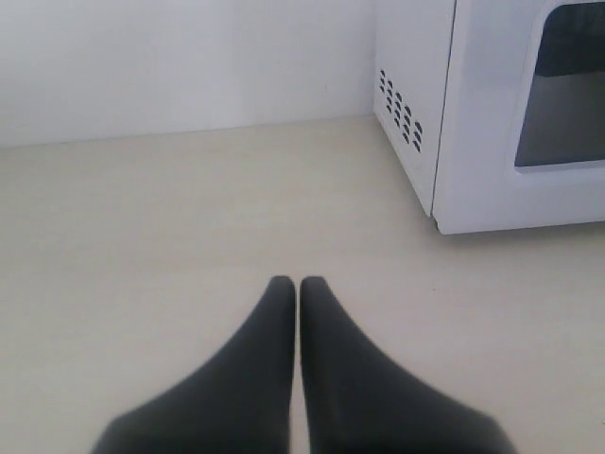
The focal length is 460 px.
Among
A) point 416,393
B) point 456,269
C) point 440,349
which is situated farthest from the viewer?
point 456,269

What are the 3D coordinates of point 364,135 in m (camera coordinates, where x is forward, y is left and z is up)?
(0.632, -0.087, 0.096)

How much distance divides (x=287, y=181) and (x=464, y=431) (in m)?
0.498

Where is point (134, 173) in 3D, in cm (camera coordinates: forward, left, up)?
(58.8, 20.9, 4.1)

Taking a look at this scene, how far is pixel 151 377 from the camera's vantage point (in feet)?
1.079

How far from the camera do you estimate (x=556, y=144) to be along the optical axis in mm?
368

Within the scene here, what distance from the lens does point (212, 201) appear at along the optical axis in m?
0.517

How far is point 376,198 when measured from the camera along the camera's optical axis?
500 millimetres

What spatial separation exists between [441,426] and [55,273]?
45.2 cm

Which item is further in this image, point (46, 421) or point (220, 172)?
point (220, 172)

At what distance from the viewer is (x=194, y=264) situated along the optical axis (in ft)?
1.408

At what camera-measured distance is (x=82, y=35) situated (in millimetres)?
588

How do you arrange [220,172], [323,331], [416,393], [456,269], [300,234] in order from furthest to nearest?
1. [220,172]
2. [300,234]
3. [456,269]
4. [323,331]
5. [416,393]

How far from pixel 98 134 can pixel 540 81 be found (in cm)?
56.6

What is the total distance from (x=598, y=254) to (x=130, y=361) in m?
0.388

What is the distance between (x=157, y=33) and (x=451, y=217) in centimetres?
43.1

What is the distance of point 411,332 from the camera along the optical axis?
344mm

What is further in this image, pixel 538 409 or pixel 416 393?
pixel 538 409

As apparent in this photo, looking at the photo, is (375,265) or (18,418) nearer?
(18,418)

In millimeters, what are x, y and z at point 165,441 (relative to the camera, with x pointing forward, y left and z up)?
(50, 14, -25)

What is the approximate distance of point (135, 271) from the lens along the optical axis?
1.397ft

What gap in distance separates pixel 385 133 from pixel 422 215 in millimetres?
196

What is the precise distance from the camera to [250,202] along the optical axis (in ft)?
1.678
